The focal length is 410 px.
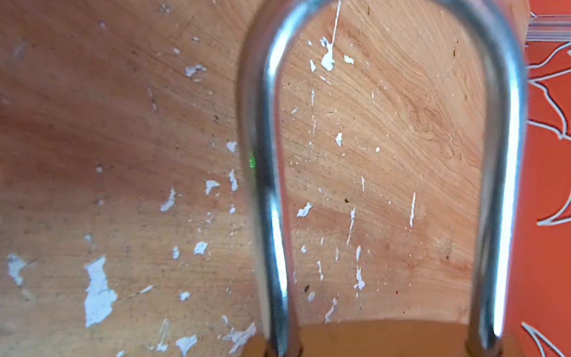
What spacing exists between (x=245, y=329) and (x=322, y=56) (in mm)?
131

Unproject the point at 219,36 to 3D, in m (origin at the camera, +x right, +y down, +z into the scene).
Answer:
(-0.024, -0.051, 0.163)

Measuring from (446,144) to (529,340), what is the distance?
0.457 m

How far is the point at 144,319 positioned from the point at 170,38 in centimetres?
9.2

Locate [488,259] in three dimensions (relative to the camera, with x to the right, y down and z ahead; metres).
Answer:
(0.037, 0.014, 0.070)

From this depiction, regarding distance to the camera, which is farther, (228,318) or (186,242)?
(228,318)

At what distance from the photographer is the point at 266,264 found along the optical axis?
0.263 ft

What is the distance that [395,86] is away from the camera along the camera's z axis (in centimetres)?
28.5

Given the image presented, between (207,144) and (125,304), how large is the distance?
0.190ft

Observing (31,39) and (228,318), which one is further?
(228,318)

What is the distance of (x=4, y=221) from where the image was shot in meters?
0.125

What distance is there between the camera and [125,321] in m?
0.156

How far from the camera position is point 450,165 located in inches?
16.13

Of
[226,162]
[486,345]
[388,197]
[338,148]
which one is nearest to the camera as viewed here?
[486,345]

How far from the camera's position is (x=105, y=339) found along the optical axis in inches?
5.99

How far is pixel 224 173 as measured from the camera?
0.584 feet

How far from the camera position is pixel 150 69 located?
146 millimetres

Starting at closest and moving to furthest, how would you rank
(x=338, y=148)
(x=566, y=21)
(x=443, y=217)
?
1. (x=338, y=148)
2. (x=443, y=217)
3. (x=566, y=21)

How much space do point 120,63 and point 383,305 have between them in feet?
0.840

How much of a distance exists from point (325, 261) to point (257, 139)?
18.6 centimetres

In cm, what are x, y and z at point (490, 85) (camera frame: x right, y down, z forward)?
(3.2, -1.4, 5.8)

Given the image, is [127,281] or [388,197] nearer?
[127,281]

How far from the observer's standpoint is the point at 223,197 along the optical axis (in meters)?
0.179
